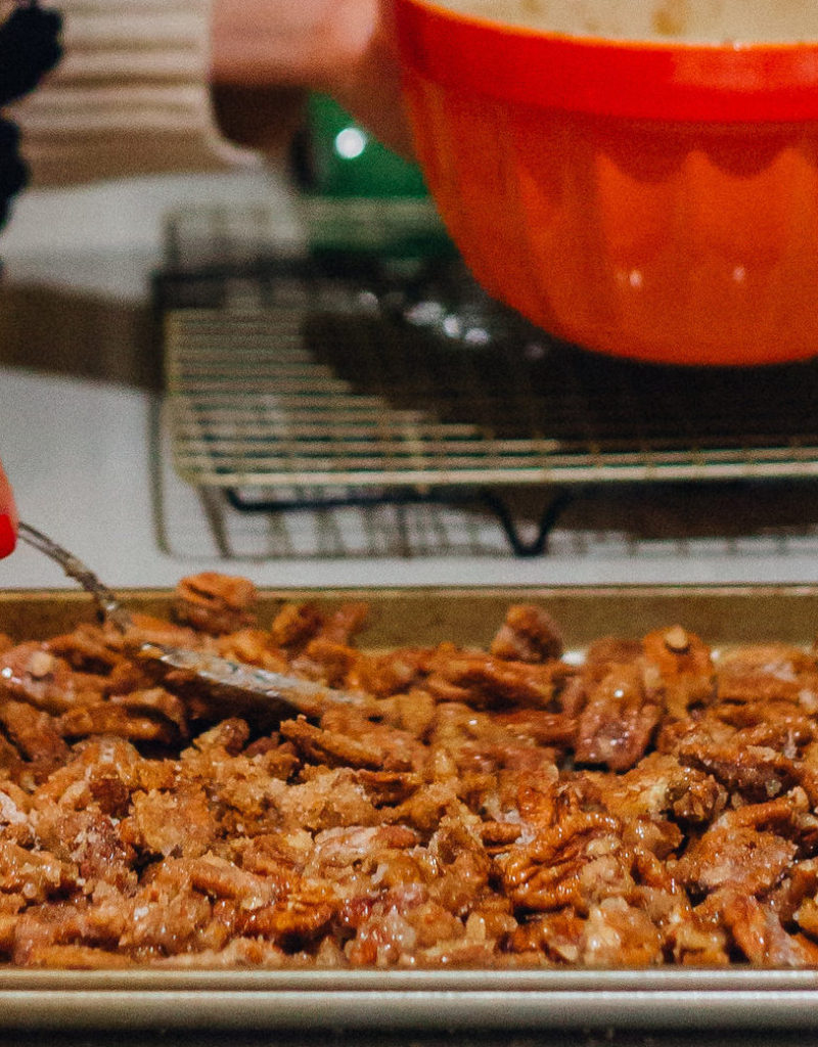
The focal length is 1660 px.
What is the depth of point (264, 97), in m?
0.58
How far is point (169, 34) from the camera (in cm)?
54.7
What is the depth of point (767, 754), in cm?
40.2
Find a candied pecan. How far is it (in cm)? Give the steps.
Pixel: (490, 681)
Opposite edges: (430, 674), (554, 688)
Span in the image = √((554 − 430)² + (688 − 674)²) = 125 px
Physical span ≈ 3.2 cm
Distance = focal length × physical span / span in the image = 1660 × 3.2 / 125 = 42.5 cm
